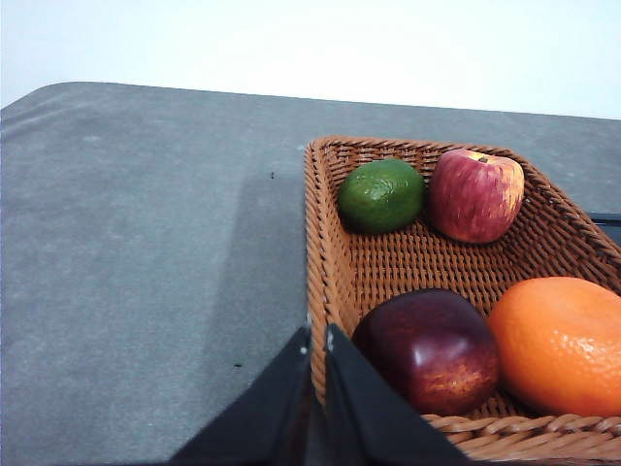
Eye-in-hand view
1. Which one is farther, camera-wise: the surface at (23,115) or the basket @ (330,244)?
surface at (23,115)
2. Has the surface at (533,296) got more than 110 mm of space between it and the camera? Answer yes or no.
yes
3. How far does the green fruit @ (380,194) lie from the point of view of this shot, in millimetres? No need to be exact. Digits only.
333
